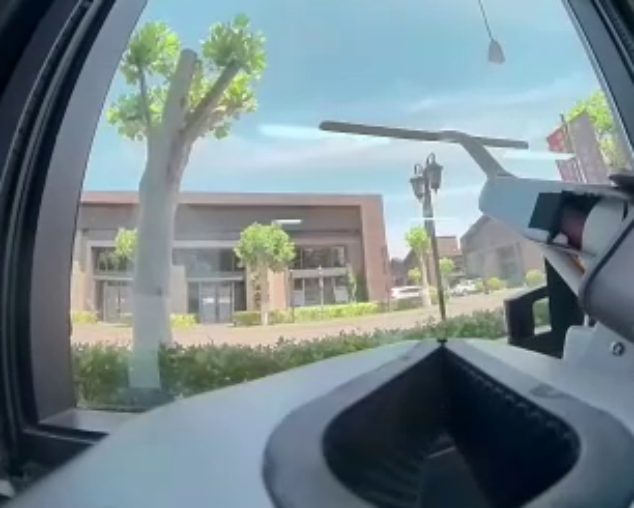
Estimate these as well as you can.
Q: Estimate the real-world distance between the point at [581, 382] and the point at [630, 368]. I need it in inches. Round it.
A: It comes to 2 in.
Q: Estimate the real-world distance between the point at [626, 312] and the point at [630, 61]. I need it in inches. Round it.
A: It comes to 25 in.
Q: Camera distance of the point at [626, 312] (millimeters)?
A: Its depth is about 68 mm.
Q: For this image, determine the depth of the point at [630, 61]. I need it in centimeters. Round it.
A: It's 31 cm away.
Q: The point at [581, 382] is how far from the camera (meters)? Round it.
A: The point at [581, 382] sits about 0.06 m away.
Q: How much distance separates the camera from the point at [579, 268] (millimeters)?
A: Estimated at 113 mm.
